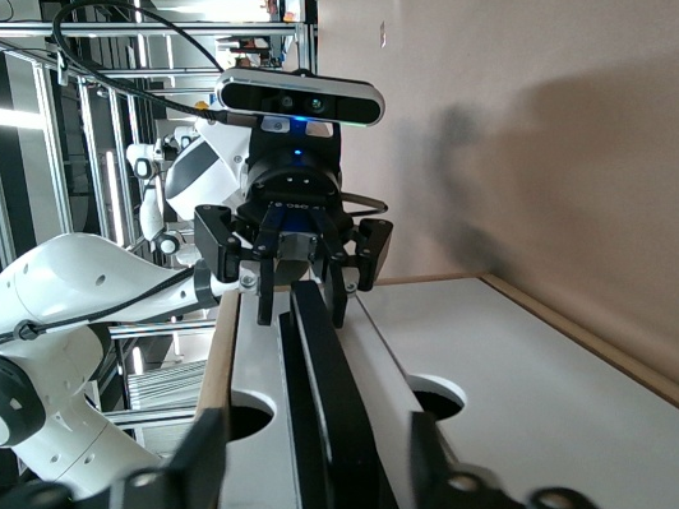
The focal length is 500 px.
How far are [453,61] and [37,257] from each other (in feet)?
1.435

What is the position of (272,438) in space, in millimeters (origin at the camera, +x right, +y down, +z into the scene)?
(-24, 65, 174)

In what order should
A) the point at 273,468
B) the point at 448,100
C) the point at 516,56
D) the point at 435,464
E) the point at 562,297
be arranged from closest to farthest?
the point at 435,464
the point at 273,468
the point at 562,297
the point at 516,56
the point at 448,100

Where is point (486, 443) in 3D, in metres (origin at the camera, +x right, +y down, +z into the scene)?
(0.052, 0.066, 0.171)

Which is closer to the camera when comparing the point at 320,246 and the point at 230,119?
the point at 320,246

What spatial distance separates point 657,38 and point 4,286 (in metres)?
0.564

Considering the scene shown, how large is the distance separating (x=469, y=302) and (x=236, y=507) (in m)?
0.212

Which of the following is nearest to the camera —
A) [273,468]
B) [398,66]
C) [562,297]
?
[273,468]

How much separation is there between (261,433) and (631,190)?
0.198 metres

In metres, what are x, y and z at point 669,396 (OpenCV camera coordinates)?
(0.139, 0.060, 0.202)

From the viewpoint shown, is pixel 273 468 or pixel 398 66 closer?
pixel 273 468

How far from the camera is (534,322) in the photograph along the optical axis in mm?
285

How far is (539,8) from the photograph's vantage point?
0.293 metres

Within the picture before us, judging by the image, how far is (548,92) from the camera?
29.0 cm

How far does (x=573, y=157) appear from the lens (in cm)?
27.1

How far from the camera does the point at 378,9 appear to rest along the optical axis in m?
0.655

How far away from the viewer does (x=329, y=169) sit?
33.9 centimetres

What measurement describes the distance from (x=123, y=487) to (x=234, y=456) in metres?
0.057

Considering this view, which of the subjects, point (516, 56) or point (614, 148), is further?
point (516, 56)

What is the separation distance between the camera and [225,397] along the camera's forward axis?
0.203 m

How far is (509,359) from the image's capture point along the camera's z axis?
0.773 ft

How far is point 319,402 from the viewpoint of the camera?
13.7 centimetres

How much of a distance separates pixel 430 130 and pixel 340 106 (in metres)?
0.202
